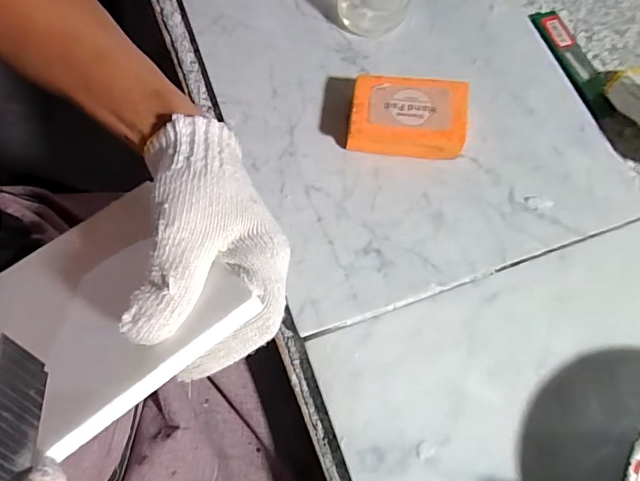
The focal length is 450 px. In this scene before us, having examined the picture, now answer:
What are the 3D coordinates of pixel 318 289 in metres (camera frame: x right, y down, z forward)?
(-0.002, 0.038, 0.351)

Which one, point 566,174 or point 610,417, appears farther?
point 566,174

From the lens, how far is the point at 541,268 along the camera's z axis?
36.5 cm

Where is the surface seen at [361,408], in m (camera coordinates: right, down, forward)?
(0.029, 0.122, 0.326)

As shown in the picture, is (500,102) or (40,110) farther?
(40,110)

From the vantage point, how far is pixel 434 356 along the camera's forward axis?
0.340 meters

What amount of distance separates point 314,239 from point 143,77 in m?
0.175

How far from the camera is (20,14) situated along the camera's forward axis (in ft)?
0.814

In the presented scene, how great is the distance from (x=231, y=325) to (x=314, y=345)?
0.153 meters

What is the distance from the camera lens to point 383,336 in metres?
0.342

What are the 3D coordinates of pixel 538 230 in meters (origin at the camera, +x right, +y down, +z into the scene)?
(0.174, -0.008, 0.375)

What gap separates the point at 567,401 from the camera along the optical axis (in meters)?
0.334

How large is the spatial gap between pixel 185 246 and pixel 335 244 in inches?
6.99

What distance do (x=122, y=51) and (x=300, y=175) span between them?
0.168 m

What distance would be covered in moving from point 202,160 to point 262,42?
248mm

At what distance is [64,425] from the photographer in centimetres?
17.4

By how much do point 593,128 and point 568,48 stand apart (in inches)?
3.19

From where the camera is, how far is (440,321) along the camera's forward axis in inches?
13.71

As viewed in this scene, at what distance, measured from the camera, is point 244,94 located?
403 mm

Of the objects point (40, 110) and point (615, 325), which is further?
point (40, 110)

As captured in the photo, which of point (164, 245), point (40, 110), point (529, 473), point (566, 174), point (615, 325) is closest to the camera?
point (164, 245)

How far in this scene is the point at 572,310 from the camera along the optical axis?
0.355 m

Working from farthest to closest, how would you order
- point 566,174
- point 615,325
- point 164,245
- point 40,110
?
point 40,110 > point 566,174 > point 615,325 > point 164,245
